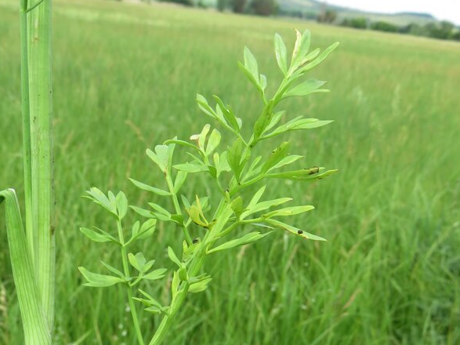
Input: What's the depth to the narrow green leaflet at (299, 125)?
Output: Approximately 26.1 cm.
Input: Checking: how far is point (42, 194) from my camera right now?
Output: Roughly 27.9 cm.
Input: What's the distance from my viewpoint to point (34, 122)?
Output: Roughly 27.2 cm.
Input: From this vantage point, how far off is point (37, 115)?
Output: Close to 27.2 cm.
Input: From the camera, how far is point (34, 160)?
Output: 27.4 cm.
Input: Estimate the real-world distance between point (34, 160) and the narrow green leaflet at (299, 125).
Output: It comes to 8.7 cm.
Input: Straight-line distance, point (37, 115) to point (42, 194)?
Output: About 2.6 cm apart.
